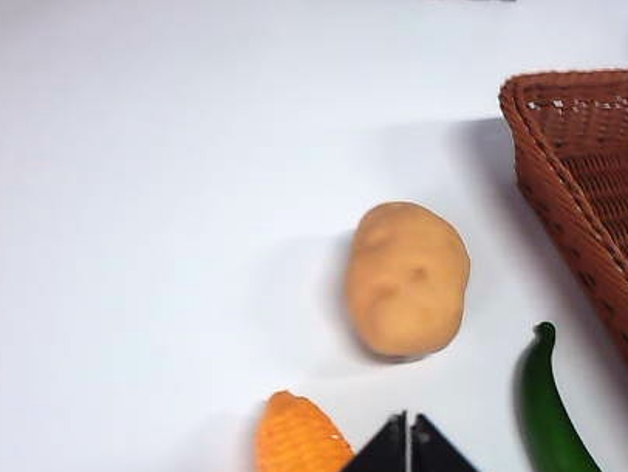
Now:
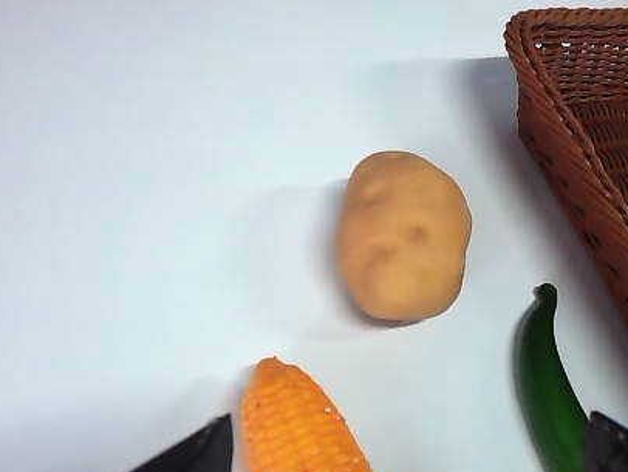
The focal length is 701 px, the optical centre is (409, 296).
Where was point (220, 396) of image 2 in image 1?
[235, 432]
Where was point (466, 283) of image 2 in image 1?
[466, 321]
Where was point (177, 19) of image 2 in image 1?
[200, 91]
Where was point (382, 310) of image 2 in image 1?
[386, 346]
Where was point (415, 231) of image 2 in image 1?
[415, 272]
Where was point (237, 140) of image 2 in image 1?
[253, 196]
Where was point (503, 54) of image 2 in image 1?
[500, 115]
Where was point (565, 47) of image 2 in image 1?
[557, 106]
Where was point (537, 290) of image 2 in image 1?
[536, 328]
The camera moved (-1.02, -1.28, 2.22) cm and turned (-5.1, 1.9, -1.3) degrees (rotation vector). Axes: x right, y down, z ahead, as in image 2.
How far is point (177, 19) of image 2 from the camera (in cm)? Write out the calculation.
In image 1: (200, 91)
Lens distortion: small
With the camera's turn undone = (200, 91) rotated by (5.1, -1.9, 1.3) degrees = (173, 13)
Parallax in y = 13 − 19 = -6 px, too small to triangulate
Depth by eye ≈ 41.0 cm
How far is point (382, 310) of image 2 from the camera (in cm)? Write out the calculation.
In image 1: (386, 346)
Lens distortion: small
With the camera's turn undone = (386, 346) rotated by (5.1, -1.9, 1.3) degrees = (362, 283)
Parallax in y = 283 − 310 = -27 px
Pixels from centre = 283 − 296 = -13 px
Depth = (focal length × move down − pixels from centre × move ahead) ÷ parallax = (701 × (-1.28) − (-13) × 2.22) ÷ (-27) = (-897.28 − (-28.86)) ÷ (-27) = -868.42 ÷ (-27) = 32.2 cm
